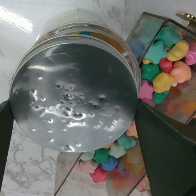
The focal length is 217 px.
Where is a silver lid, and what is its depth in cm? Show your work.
Pixel: (73, 92)
Edges: (11, 106), (134, 82)
Span in the image = √((134 - 11)² + (106 - 82)²) = 125 px
True span ≈ 7.7 cm
Distance from the camera = focal length × true span / span in the image = 217 × 7.7 / 125 = 13.4 cm
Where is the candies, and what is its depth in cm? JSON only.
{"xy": [165, 63], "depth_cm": 22.7}
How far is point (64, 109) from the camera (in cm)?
13.6
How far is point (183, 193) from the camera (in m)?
0.08
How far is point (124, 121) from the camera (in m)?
0.14
